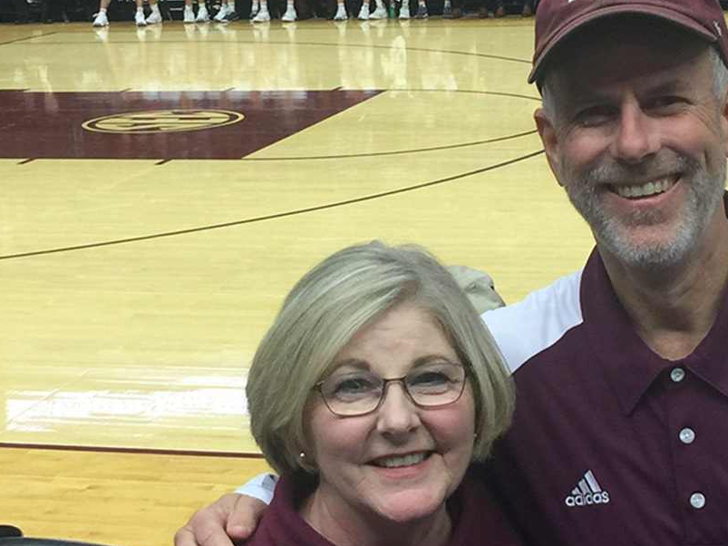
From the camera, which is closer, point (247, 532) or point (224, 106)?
point (247, 532)

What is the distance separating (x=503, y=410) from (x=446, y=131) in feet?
28.7

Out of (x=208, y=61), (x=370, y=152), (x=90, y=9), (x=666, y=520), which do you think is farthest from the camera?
(x=90, y=9)

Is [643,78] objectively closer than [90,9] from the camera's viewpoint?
Yes

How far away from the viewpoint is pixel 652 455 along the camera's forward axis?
1.73 m

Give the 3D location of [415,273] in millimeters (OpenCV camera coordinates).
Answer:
(58, 1, 1765)

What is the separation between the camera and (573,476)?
5.81ft

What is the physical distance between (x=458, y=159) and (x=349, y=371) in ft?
25.4

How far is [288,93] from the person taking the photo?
41.4ft

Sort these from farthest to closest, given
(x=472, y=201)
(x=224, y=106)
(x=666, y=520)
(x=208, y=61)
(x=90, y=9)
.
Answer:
(x=90, y=9), (x=208, y=61), (x=224, y=106), (x=472, y=201), (x=666, y=520)

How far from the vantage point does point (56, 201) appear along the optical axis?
8.67 meters

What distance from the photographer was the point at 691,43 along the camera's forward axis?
68.9 inches

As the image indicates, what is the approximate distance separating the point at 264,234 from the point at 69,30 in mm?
12579

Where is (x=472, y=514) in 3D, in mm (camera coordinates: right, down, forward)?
(124, 275, 1786)

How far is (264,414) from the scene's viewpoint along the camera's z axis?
1.77 m

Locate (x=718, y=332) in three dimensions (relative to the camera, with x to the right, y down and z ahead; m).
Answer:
(0.40, 0.07, 1.74)

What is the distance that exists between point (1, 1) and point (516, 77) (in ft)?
33.5

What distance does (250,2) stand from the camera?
66.1 ft

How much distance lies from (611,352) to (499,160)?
761 cm

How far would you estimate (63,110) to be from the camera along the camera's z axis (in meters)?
12.2

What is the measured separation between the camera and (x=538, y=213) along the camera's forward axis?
779 cm

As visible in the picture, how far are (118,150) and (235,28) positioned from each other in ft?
29.0

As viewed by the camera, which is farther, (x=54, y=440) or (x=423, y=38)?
(x=423, y=38)
